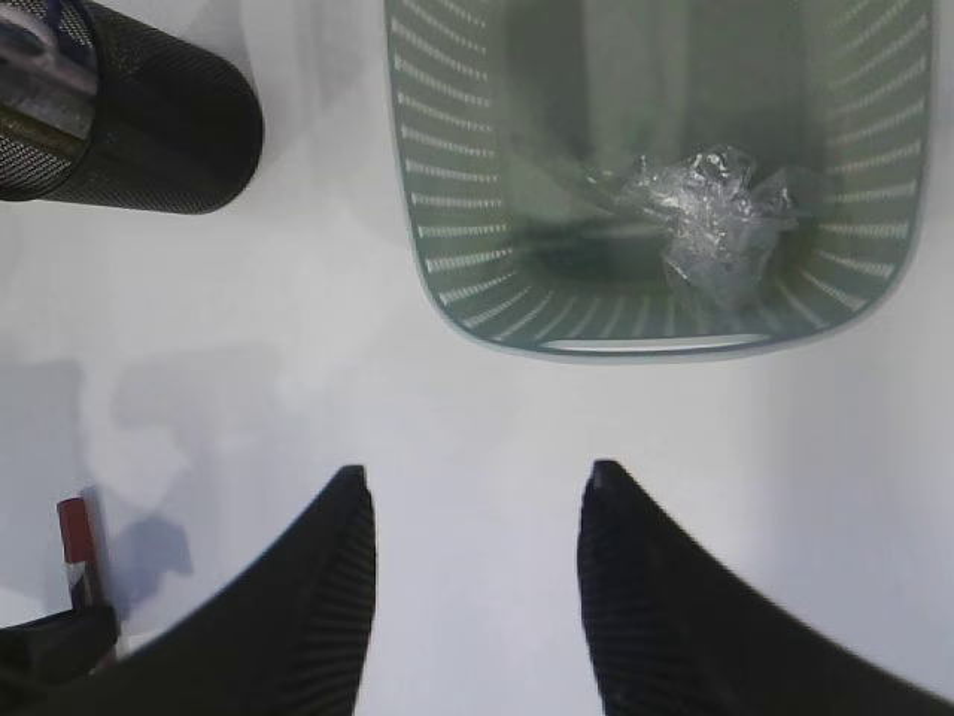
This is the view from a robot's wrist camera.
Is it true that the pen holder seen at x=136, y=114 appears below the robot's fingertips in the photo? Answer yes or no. No
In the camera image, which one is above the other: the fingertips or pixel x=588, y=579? The fingertips
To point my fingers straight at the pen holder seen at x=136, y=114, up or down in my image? up
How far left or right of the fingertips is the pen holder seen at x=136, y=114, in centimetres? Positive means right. -12.3
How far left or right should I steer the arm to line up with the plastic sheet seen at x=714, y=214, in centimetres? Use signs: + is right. 8.5
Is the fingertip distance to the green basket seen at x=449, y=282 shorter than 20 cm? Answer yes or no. Yes
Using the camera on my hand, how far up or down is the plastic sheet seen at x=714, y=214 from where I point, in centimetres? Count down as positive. -0.5
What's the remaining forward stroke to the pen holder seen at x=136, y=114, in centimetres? 18.9
